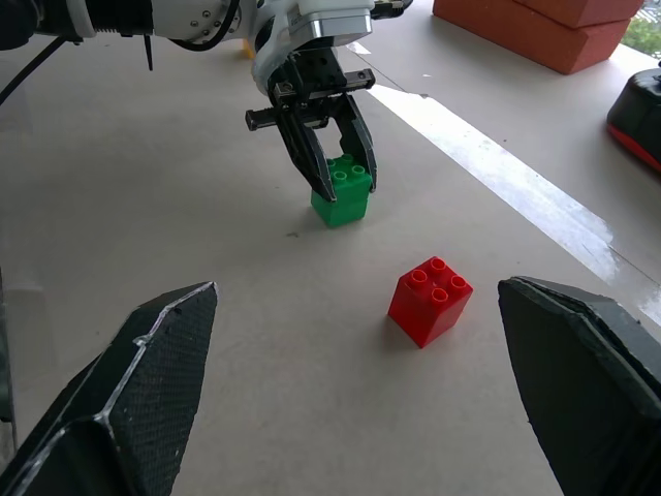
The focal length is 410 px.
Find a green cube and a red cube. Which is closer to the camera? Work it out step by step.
Green cube: at (352, 181), depth ≈ 27.6 cm
Red cube: at (432, 295), depth ≈ 21.0 cm
Compare the depths: 21.0 < 27.6
Closer to the camera: red cube
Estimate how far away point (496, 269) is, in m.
0.272
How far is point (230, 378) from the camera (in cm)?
21.4
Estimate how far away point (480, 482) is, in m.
0.184
